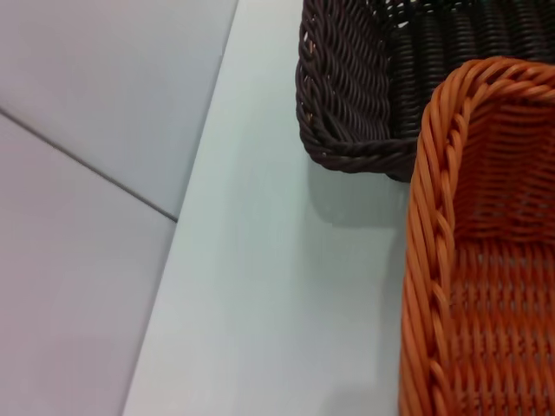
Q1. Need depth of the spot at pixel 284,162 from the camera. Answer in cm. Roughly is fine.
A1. 49 centimetres

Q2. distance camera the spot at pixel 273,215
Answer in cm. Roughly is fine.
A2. 47 centimetres

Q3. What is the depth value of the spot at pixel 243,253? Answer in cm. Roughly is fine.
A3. 47 centimetres

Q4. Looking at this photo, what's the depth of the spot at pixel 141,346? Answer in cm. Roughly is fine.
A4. 47 centimetres

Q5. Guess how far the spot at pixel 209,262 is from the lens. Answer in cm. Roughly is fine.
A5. 48 centimetres

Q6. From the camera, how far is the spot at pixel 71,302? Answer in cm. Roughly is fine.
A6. 40 centimetres

